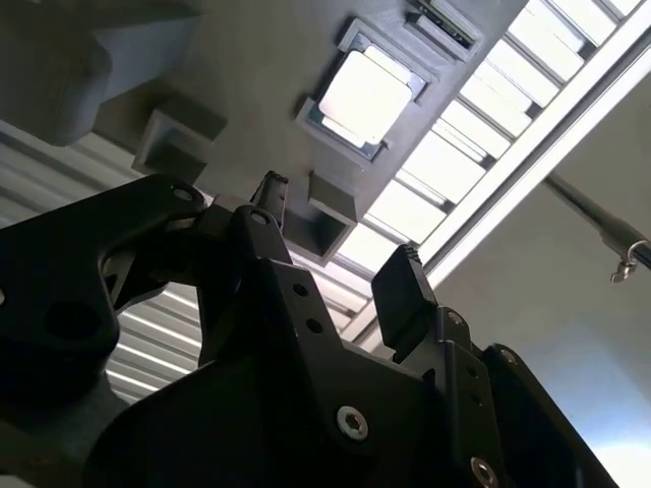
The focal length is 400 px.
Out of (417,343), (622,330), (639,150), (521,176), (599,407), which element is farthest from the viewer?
(599,407)

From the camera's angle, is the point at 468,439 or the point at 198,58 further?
the point at 198,58

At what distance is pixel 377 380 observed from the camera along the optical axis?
0.258 feet

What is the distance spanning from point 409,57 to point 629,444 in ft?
8.15

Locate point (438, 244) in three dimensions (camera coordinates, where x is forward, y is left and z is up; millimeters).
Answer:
(301, -85, -1)

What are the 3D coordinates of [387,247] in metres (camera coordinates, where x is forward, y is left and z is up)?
(0.302, -0.047, -0.003)

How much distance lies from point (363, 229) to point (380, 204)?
23 millimetres

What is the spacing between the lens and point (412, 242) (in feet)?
0.99

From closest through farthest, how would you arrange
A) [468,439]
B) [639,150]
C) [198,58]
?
[468,439] < [198,58] < [639,150]

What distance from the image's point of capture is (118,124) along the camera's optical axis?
247 mm

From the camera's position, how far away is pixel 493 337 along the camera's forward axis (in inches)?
59.81

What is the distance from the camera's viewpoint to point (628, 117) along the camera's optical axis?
1.07m

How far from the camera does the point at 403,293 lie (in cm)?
13.6

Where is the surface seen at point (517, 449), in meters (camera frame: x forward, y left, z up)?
(0.093, -0.045, -0.048)

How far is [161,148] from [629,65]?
0.923 ft

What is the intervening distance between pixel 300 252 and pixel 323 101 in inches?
3.58

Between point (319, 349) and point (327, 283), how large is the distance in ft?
0.80

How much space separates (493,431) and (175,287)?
11.28 inches

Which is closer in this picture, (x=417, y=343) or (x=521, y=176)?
(x=417, y=343)

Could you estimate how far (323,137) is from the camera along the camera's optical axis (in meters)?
0.24

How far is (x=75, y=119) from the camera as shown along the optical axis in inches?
4.32

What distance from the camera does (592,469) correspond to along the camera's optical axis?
0.273 feet

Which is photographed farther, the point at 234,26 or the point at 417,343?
the point at 234,26
